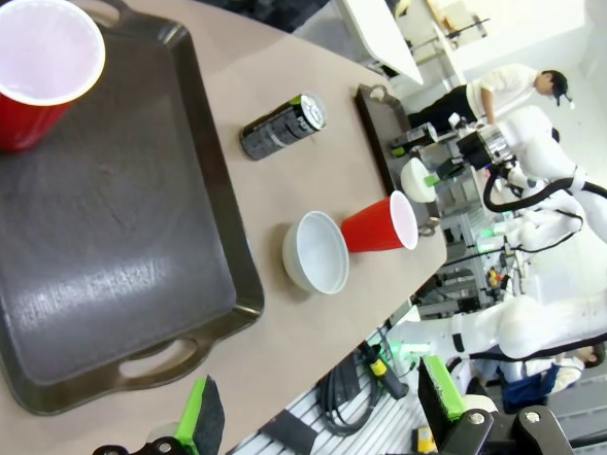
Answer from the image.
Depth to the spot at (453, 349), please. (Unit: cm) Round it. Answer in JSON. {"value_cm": 93}
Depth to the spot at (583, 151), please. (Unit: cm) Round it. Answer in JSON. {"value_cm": 369}
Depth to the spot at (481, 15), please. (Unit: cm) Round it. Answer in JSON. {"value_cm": 341}
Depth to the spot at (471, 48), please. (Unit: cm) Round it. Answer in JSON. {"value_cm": 365}
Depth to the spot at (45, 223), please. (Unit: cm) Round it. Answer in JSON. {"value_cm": 27}
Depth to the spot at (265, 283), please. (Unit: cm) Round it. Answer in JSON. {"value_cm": 47}
